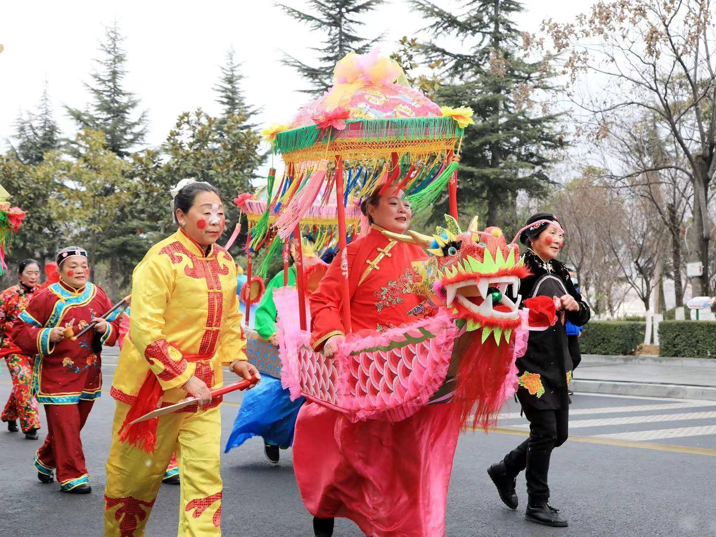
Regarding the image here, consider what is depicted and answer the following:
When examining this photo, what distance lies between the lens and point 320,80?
80.5 feet

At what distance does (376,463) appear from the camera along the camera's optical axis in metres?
3.95

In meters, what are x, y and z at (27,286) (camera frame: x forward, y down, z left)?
(8.37, 0.19, 3.50)

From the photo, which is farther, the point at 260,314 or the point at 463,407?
the point at 260,314

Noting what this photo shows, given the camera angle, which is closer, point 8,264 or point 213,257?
point 213,257

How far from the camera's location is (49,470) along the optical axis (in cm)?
628

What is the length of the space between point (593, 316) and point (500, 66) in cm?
1142

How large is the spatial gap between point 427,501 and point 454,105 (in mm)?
19870

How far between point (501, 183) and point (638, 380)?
11.6m

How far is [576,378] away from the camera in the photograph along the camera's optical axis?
40.8 ft

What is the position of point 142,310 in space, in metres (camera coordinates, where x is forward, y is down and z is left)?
(3.63, 0.19, 0.99)

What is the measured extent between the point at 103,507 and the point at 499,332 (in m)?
3.66

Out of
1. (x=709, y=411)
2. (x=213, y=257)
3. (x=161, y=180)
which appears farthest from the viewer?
(x=161, y=180)

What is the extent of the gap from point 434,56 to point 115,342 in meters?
18.8

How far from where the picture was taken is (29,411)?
8.53 metres

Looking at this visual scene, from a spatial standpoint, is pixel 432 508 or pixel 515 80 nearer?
pixel 432 508

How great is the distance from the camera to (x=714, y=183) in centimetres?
1828

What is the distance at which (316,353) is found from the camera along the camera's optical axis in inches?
170

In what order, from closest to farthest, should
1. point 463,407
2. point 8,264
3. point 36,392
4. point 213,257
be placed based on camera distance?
point 463,407 → point 213,257 → point 36,392 → point 8,264

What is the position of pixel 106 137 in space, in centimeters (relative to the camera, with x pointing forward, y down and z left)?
(3845, -635, 1222)

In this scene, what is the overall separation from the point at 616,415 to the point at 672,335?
6858 millimetres

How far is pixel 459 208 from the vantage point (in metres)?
25.2

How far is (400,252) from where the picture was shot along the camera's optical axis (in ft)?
13.9
